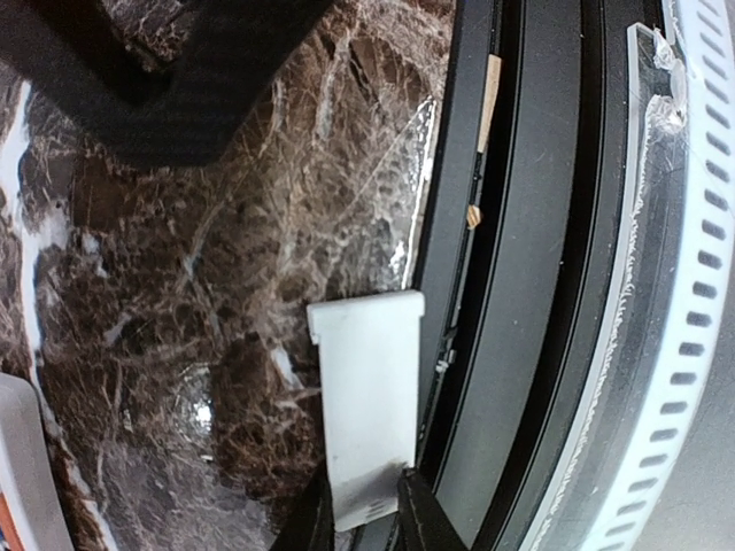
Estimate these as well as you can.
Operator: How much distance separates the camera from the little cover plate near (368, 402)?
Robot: 8.8cm.
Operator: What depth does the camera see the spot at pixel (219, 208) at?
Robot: 8.3cm.
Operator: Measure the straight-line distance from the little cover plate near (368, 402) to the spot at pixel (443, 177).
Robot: 5.5cm.
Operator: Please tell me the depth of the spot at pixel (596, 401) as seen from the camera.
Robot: 9.9cm.
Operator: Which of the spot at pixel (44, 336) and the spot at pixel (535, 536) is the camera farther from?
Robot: The spot at pixel (535, 536).
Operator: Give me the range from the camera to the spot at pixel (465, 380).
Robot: 9.5cm.
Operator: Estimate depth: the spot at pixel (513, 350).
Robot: 9.6cm.
